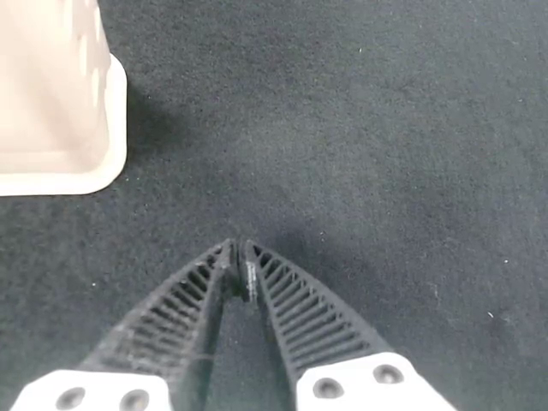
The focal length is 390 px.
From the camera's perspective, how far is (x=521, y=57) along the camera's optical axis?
0.760 ft

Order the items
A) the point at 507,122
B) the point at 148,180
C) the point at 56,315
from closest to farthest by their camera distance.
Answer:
the point at 56,315 → the point at 148,180 → the point at 507,122

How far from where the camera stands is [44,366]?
0.138 m

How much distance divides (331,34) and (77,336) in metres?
0.186

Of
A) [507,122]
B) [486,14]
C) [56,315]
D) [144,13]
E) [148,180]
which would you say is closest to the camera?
[56,315]

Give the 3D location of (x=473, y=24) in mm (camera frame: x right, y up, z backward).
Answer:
(122, 104, -233)

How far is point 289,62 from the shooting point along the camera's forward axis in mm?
199

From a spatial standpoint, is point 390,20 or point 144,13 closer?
point 144,13

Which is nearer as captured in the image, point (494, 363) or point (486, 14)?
point (494, 363)

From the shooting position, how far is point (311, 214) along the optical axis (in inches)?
6.88

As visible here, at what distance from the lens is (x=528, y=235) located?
193mm

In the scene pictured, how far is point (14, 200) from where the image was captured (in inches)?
6.04

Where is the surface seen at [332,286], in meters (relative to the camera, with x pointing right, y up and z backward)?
(0.027, -0.037, -0.166)

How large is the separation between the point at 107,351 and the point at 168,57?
143 mm

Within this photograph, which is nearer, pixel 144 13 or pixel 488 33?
pixel 144 13

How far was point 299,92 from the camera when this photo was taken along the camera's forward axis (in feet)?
0.637

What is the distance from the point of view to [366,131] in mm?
194

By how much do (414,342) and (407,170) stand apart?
0.079 meters

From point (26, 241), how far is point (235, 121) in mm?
99

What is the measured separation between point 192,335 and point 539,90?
24.0cm

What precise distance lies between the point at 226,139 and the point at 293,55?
0.061 meters

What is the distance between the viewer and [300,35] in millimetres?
206

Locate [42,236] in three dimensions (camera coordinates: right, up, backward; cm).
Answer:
(-8.8, -1.5, -15.1)
